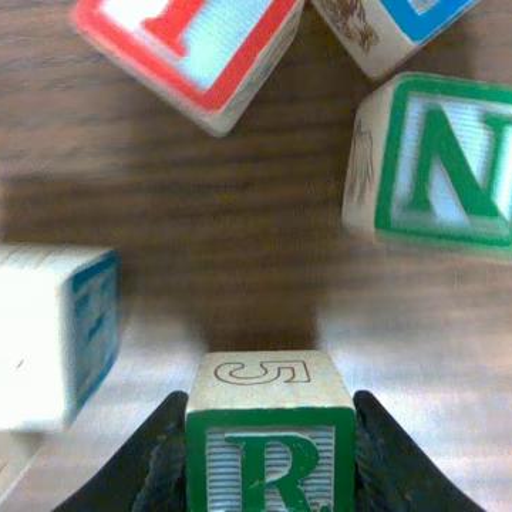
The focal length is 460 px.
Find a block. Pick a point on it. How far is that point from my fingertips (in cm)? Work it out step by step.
Where the fingertips would meet: at (257, 420), depth ≈ 9.5 cm
Block: at (269, 407), depth ≈ 7.7 cm
Ahead = object depth - fingertip depth = 7.7 - 9.5 = -1.8 cm
Right of the fingertips ≈ 0.2 cm
Down from the fingertips ≈ -0.8 cm
Total distance = sqrt(ahead^2 + right^2 + down^2) = sqrt((-1.8)^2 + 0.2^2 + (-0.8)^2) = 2.0 cm
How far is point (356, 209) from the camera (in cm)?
10.0
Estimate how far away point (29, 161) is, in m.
0.113
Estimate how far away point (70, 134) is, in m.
0.112
